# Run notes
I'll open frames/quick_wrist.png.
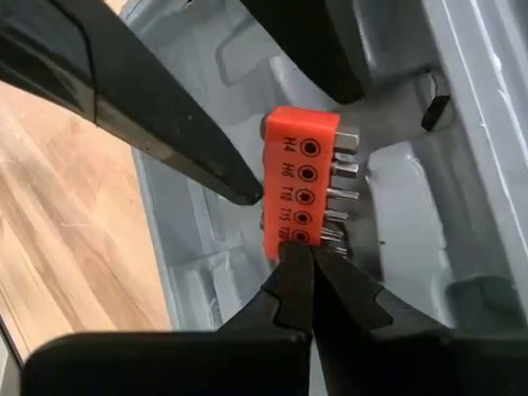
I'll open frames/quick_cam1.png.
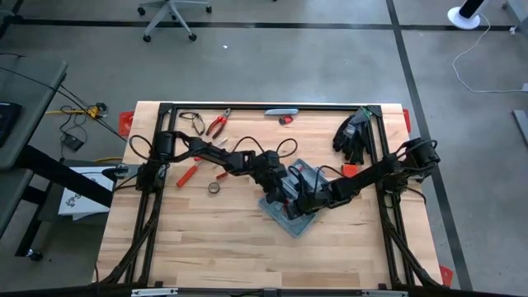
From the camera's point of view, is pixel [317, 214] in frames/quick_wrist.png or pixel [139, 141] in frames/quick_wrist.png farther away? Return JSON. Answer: {"value": "pixel [317, 214] in frames/quick_wrist.png"}
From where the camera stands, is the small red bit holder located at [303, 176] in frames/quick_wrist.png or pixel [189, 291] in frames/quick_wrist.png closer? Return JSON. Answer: {"value": "small red bit holder located at [303, 176] in frames/quick_wrist.png"}
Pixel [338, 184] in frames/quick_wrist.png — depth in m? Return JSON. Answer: {"value_m": 0.113}
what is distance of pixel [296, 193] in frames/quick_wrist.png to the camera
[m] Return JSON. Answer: {"value_m": 0.100}
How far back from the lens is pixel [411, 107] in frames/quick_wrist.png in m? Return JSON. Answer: {"value_m": 0.098}
